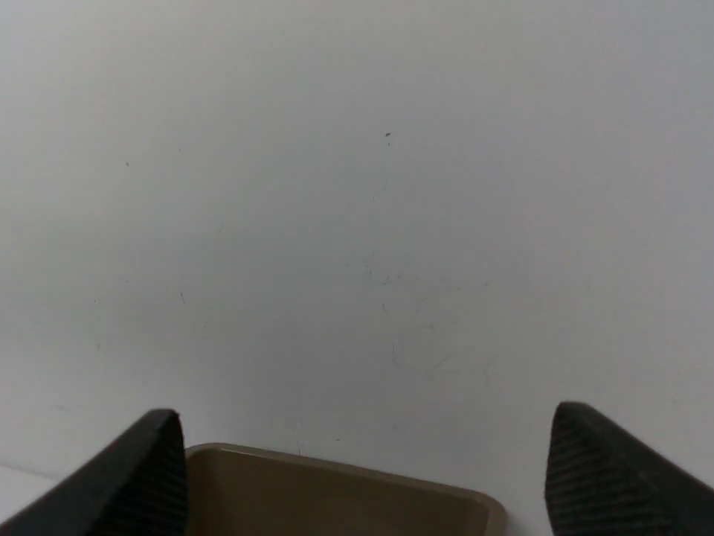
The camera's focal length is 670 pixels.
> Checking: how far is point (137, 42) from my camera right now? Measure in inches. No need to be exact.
Around 25 in.
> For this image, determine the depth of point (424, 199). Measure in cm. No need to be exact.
Estimated at 57 cm.
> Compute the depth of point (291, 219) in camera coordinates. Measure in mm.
About 617 mm.
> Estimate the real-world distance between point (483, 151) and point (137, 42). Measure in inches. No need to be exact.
14 in
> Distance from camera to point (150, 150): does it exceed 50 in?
Nope.
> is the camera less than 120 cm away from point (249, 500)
Yep.
